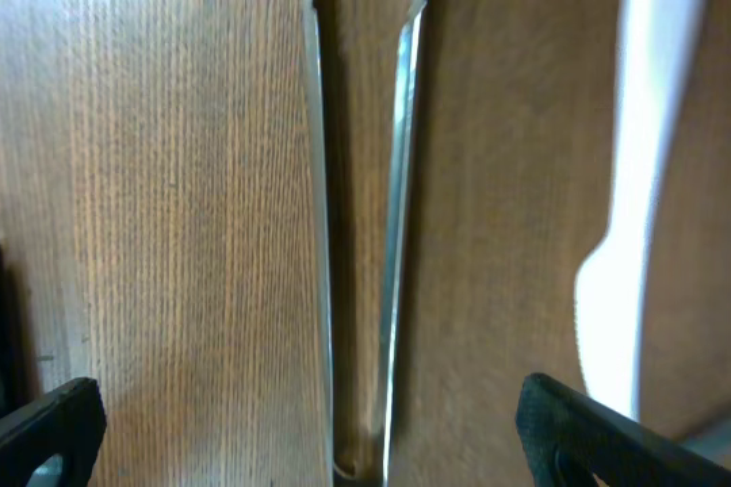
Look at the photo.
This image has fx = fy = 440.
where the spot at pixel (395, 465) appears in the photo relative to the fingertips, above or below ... below
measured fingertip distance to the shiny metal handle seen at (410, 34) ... 12.7 cm
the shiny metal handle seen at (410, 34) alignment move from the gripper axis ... right 3.4 cm, up 7.1 cm
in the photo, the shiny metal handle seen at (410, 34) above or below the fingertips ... above
